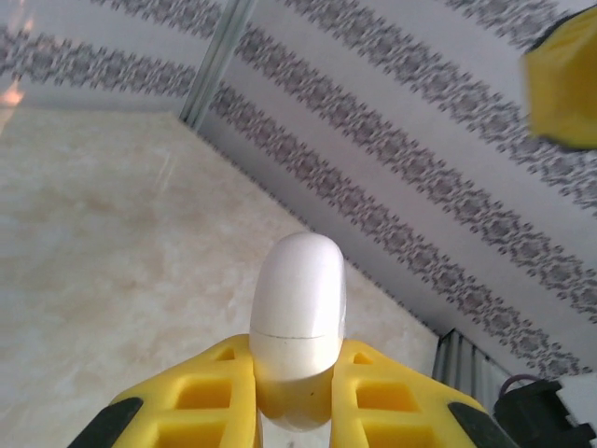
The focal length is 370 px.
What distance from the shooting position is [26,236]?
369 mm

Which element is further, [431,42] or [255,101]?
[255,101]

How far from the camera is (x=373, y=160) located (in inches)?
27.75

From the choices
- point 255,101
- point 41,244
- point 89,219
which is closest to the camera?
point 41,244

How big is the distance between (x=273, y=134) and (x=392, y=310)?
428 millimetres

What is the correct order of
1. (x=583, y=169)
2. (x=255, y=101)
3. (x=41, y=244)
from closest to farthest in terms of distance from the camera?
(x=41, y=244) < (x=583, y=169) < (x=255, y=101)

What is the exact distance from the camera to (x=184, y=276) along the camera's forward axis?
44.3cm

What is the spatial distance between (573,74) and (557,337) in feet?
2.214

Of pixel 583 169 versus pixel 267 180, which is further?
pixel 267 180

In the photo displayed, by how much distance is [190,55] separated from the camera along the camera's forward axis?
747mm

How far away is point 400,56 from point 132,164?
48.8cm

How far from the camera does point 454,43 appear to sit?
600 mm

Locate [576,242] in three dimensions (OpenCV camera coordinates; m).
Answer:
(0.462, 0.025, 0.589)

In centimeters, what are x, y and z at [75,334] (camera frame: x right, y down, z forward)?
(-19.1, 9.5, 32.0)

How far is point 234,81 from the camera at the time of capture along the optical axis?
79.5 centimetres

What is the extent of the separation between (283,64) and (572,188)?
558 millimetres

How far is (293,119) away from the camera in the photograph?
75.7 centimetres

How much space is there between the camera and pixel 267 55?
2.455 feet

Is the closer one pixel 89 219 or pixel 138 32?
pixel 89 219

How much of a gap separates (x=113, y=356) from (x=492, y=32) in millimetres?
684

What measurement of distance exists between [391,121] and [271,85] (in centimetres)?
26.0

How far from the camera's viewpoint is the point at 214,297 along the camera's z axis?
0.444m

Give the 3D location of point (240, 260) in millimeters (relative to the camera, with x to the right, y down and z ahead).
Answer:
(-74, 48, 525)
